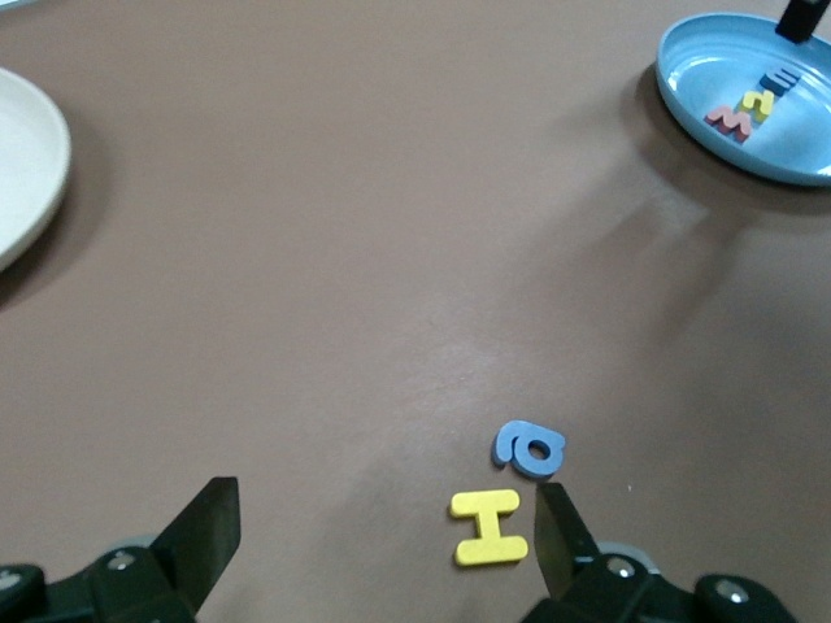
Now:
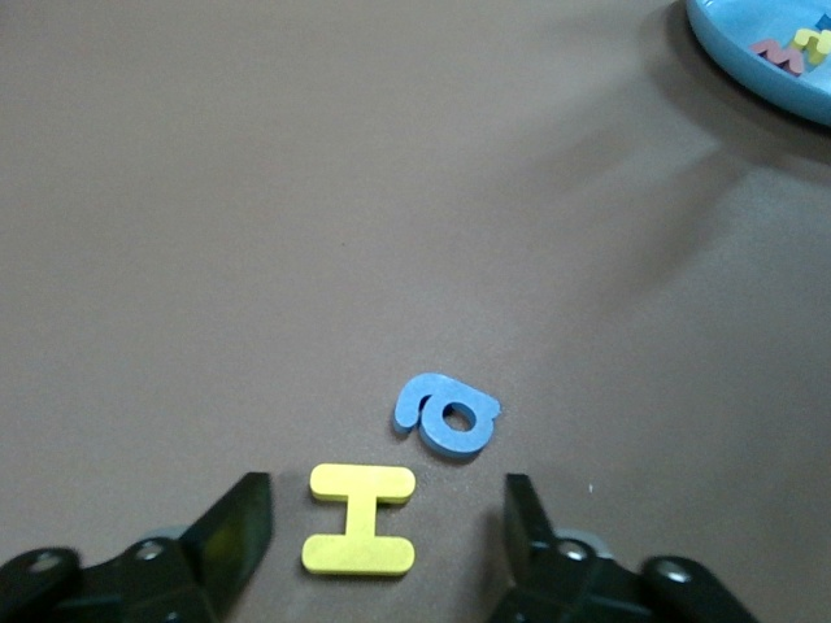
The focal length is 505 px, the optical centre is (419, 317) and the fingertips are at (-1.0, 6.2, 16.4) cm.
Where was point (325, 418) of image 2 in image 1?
[447, 458]
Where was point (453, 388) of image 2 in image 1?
[532, 430]
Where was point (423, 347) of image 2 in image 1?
[504, 399]
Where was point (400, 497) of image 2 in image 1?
[511, 510]
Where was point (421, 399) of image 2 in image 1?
[512, 440]
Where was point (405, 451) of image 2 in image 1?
[504, 476]
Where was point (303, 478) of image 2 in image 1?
[440, 502]
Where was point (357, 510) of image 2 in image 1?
[486, 521]
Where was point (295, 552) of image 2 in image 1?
[447, 553]
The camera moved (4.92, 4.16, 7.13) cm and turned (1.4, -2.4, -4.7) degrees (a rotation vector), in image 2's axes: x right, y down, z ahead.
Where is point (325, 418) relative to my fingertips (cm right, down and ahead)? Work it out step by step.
Same point in image 1: (447, 458)
Lens distortion: small
With the camera's turn undone = (447, 458) rotated by (-1.4, 2.4, 4.7) degrees = (456, 475)
Shift in x = 456 − 325 = 131 px
Pixels from centre = 456 − 419 = 37 px
Depth = (focal length × move right − pixels from centre × move ahead) / shift = (505 × 4.92 − 37 × 7.13) / 131 = (2484.6 − 263.81) / 131 = 2220.79 / 131 = 17.0 cm
Right of the camera = (x − centre x) × depth / focal length = (325 − 419) × 17.0 / 505 = -3.2 cm
Down from the camera = (y − centre y) × depth / focal length = (418 − 317) × 17.0 / 505 = 3.4 cm
Offset = (right, down, depth) − fingertips = (-3.2, 3.4, 17.0) − (-1.0, 6.2, 16.4) = (-2.2, -2.8, 0.6) cm
If I closed now, would that point be between the fingertips? no
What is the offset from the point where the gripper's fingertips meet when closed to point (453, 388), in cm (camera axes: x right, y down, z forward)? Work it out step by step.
Same point in image 1: (532, 430)
Lens distortion: small
With the camera's turn undone = (532, 430) rotated by (-1.4, 2.4, 4.7) degrees = (545, 454)
Shift in x = 545 − 453 = 92 px
Pixels from centre = 545 − 419 = 126 px
Depth = (focal length × move right − pixels from centre × move ahead) / shift = (505 × 4.92 − 126 × 7.13) / 92 = (2484.6 − 898.38) / 92 = 1586.22 / 92 = 17.2 cm
Right of the camera = (x − centre x) × depth / focal length = (453 − 419) × 17.2 / 505 = 1.2 cm
Down from the camera = (y − centre y) × depth / focal length = (388 − 317) × 17.2 / 505 = 2.4 cm
Offset = (right, down, depth) − fingertips = (1.2, 2.4, 17.2) − (-1.0, 6.2, 16.4) = (2.2, -3.8, 0.8) cm
If I closed now, would that point be between the fingertips? no
